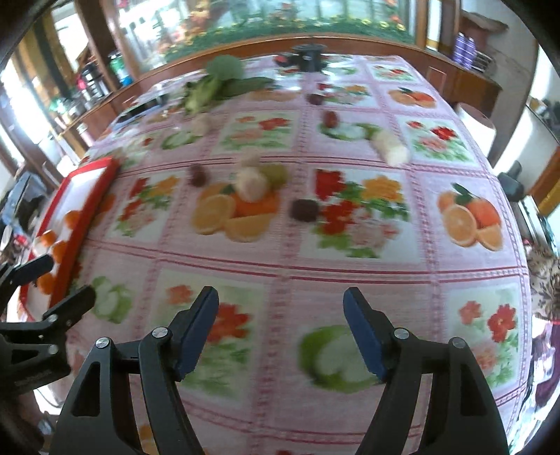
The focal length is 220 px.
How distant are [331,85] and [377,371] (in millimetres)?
412

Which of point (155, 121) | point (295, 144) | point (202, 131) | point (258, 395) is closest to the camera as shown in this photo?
point (258, 395)

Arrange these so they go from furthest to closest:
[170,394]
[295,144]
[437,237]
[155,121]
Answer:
1. [155,121]
2. [295,144]
3. [437,237]
4. [170,394]

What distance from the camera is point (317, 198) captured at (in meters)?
0.19

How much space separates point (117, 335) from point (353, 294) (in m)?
0.21

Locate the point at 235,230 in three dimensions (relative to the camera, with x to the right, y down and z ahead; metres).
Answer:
(-0.038, -0.002, 0.188)

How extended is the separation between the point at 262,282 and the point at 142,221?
161mm

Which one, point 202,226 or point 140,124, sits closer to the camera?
point 202,226

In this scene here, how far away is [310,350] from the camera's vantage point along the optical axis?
0.13 meters

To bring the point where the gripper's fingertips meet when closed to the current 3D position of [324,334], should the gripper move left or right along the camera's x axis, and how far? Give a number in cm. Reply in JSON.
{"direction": "right", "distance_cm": 3.1}

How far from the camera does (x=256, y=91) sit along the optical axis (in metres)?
0.33

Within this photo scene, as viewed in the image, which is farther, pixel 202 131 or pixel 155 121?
pixel 155 121

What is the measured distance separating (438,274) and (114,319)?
301mm

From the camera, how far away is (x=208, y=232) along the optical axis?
19.2 centimetres

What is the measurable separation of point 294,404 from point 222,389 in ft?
0.17

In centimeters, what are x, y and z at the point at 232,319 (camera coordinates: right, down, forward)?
(-3.4, 6.5, 15.0)

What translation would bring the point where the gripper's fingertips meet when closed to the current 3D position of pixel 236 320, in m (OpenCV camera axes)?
(-0.032, 0.028, 0.020)

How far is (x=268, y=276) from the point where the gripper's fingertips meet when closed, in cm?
3.6

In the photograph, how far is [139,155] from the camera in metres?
0.29

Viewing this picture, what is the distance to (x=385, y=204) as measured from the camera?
17.9 cm

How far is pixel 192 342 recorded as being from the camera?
73mm

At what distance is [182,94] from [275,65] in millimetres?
241

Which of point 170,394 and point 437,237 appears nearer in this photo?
point 170,394

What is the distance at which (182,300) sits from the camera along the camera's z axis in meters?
0.16

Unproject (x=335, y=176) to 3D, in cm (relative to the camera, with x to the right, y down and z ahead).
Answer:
(5.6, -5.6, 20.3)

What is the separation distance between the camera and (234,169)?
228mm

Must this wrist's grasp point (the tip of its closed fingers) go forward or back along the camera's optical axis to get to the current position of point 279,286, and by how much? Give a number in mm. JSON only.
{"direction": "forward", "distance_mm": 29}
